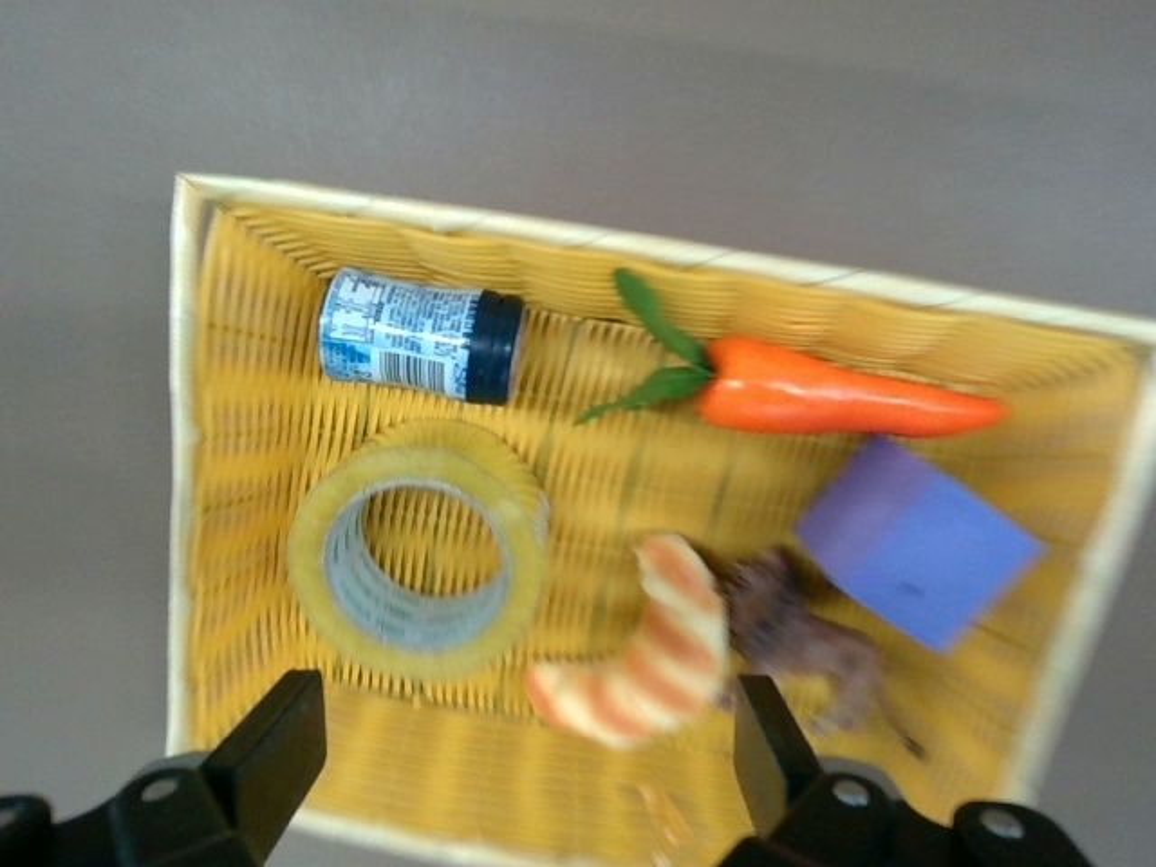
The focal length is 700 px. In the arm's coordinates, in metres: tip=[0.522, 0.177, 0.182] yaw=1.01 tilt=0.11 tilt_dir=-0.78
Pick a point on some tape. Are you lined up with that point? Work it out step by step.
Tape: at (400, 631)
Going straight down, the gripper lands at: (564, 481)
Gap right in the image ≈ -0.077 m
Gap up in the image ≈ -0.067 m
Image right, in the arm's axes = (cos(yaw), sin(yaw)) = (cos(1.01), sin(1.01)) = (0.532, 0.847)
Image up, in the arm's axes = (-sin(yaw), cos(yaw)) = (-0.847, 0.532)
Move = gap right × image right + gap up × image up = -0.077 × (0.532, 0.847) + (-0.067) × (-0.847, 0.532) = (0.016, -0.101) m
Goal = tip + move = (0.522, 0.177) + (0.016, -0.101) = (0.538, 0.076) m
Length of the move = √(0.016² + (-0.101)²) = 0.102 m
Lined up (within 0.02 m)? 0.102 ≥ 0.02, so no
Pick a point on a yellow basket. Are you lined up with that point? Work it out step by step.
Yellow basket: at (443, 766)
Going straight down, the gripper lands at: (564, 481)
Gap right in the image ≈ -0.059 m
Gap up in the image ≈ -0.135 m
Image right, in the arm's axes = (cos(yaw), sin(yaw)) = (cos(1.01), sin(1.01)) = (0.532, 0.847)
Image up, in the arm's axes = (-sin(yaw), cos(yaw)) = (-0.847, 0.532)
Move = gap right × image right + gap up × image up = -0.059 × (0.532, 0.847) + (-0.135) × (-0.847, 0.532) = (0.083, -0.122) m
Goal = tip + move = (0.522, 0.177) + (0.083, -0.122) = (0.605, 0.055) m
Length of the move = √(0.083² + (-0.122)²) = 0.148 m
Lined up (within 0.02 m)? 0.148 ≥ 0.02, so no
